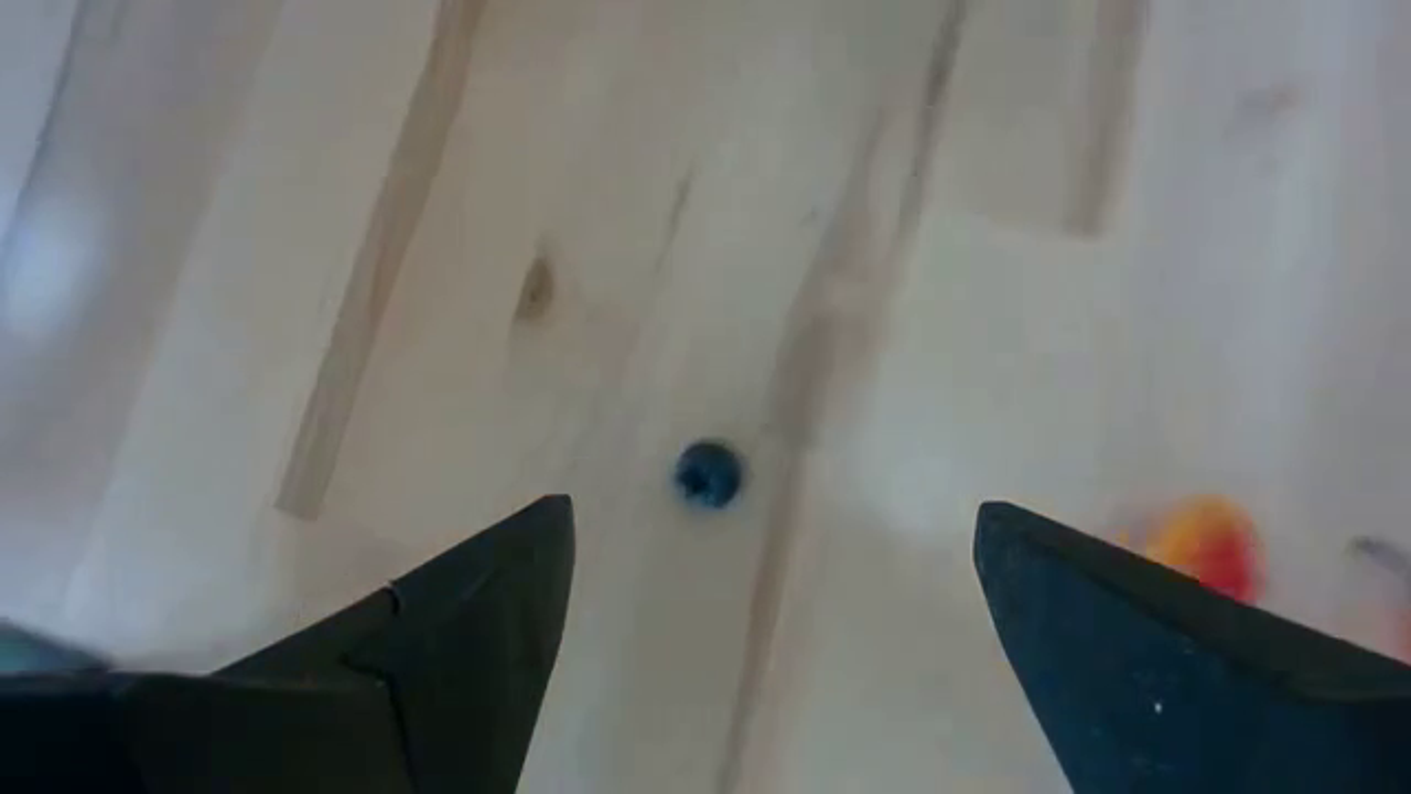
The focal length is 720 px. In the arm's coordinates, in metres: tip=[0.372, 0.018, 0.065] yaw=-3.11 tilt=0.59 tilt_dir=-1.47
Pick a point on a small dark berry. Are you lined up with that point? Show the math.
Small dark berry: at (706, 475)
Going straight down, the gripper lands at: (768, 544)
Error right in the image ≈ -0.015 m
Error up in the image ≈ 0.015 m
Image right, in the arm's axes = (cos(yaw), sin(yaw)) = (cos(-3.11), sin(-3.11)) = (-1.000, -0.032)
Image up, in the arm's axes = (-sin(yaw), cos(yaw)) = (0.032, -1.000)
Move = error right × image right + error up × image up = -0.015 × (-1.000, -0.032) + 0.015 × (0.032, -1.000) = (0.015, -0.015) m
New position = tip + move = (0.372, 0.018) + (0.015, -0.015) = (0.387, 0.003) m
Distance to move = √(0.015² + (-0.015)²) = 0.021 m
Lined up (within 0.02 m)? 0.021 ≥ 0.02, so no
